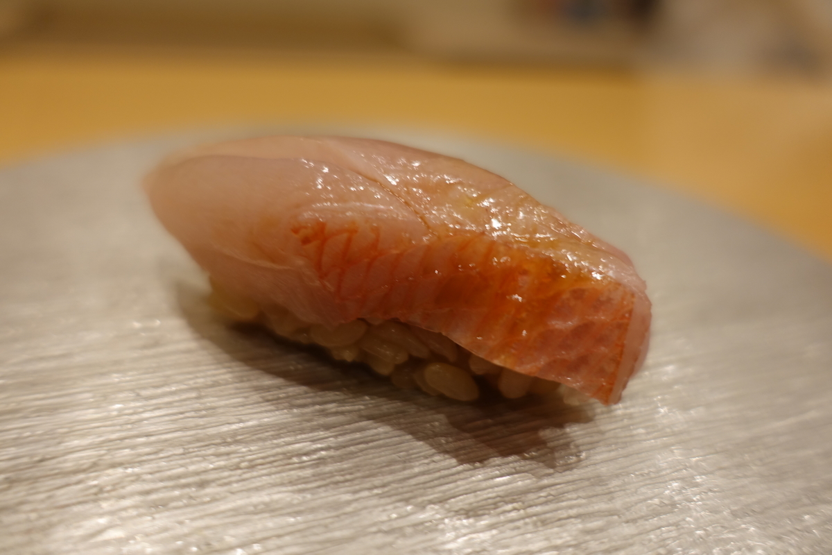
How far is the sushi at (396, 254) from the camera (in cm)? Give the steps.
Edges: (147, 177), (649, 318)
Physical span ≈ 8.7 cm
Span in the image = √((649 − 147)² + (318 − 177)²) = 521 px
Focal length ≈ 550 px
Distance from the camera = focal length × physical span / span in the image = 550 × 8.7 / 521 = 9.2 cm
